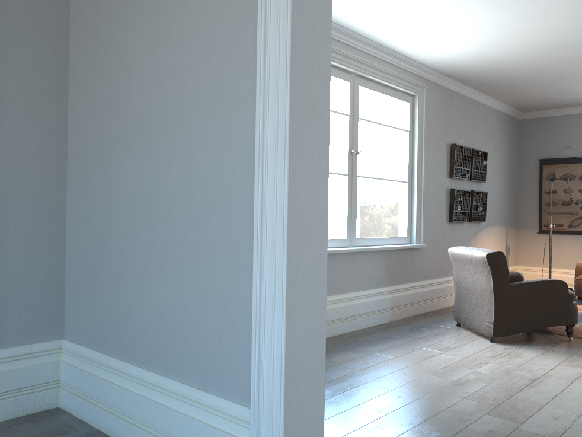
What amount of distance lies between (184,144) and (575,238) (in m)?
7.24

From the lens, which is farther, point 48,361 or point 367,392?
point 367,392

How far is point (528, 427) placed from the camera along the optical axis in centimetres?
269

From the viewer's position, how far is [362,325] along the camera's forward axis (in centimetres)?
501

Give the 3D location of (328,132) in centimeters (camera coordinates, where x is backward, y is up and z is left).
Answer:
(-195, 32, -14)

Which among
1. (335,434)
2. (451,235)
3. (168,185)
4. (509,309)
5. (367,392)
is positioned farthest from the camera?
(451,235)

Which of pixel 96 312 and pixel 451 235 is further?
pixel 451 235

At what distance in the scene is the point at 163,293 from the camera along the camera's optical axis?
2.28m

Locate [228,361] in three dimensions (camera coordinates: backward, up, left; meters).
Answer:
(-1.99, -0.54, 0.24)

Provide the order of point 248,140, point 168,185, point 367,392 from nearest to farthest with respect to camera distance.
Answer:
point 248,140, point 168,185, point 367,392

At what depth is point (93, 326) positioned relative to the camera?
268cm

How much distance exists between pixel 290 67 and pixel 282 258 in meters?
0.65

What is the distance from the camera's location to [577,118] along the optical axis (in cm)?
773

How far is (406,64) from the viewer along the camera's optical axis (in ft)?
18.3

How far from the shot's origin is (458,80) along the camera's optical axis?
20.9ft

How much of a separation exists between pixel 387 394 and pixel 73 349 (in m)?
1.81

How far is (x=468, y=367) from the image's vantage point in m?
3.77

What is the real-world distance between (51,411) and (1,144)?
141 centimetres

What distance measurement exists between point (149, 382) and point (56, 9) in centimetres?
203

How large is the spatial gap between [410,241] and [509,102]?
3085 mm

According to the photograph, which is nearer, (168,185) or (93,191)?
(168,185)

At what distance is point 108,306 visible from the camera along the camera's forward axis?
2585 mm

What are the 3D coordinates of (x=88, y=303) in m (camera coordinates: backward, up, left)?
(-2.73, -0.44, 1.06)
